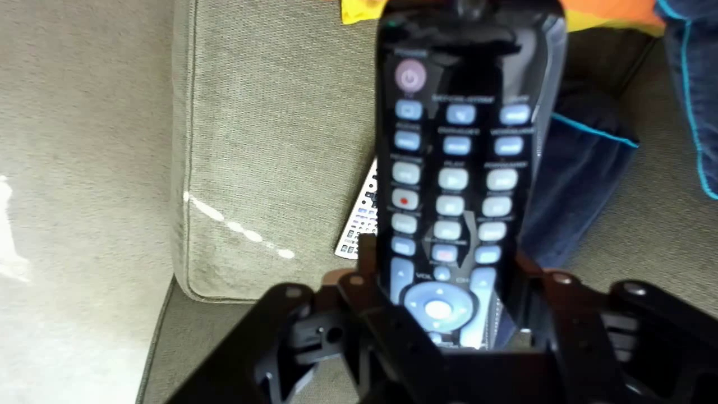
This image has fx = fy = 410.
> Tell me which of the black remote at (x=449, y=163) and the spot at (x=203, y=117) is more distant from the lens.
The spot at (x=203, y=117)
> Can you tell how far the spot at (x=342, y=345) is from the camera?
12.0cm
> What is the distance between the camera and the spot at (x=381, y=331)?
9.4cm
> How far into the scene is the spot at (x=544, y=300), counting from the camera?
11.5cm
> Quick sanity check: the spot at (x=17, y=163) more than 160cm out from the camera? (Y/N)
N
